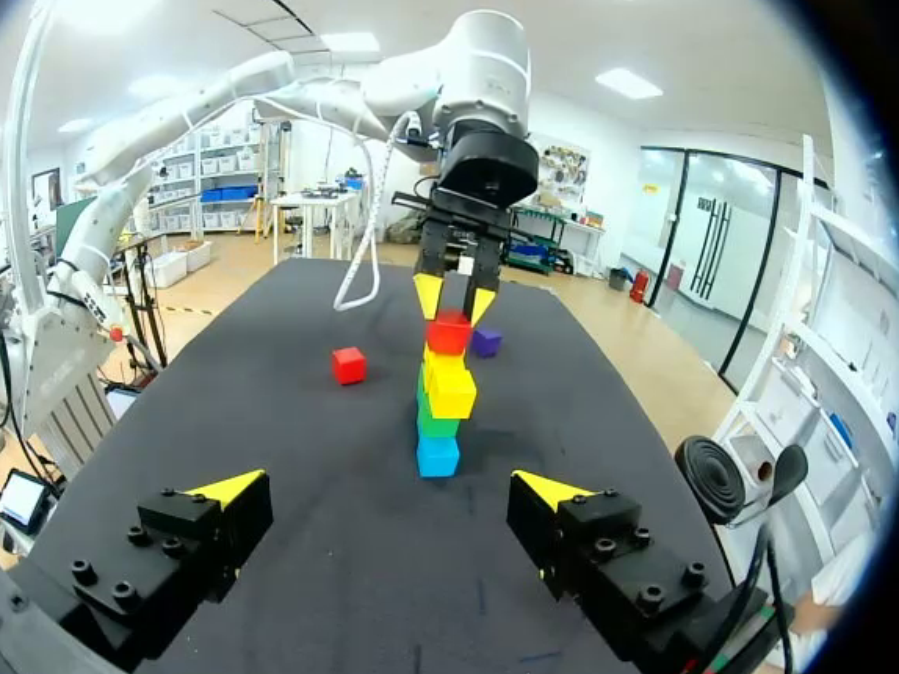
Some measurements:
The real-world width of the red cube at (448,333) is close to 3.7 centimeters.
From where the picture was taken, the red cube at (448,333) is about 27.6 centimeters away.
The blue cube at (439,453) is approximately 3.5 centimeters in width.
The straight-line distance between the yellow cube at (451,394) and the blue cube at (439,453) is 5.7 centimeters.
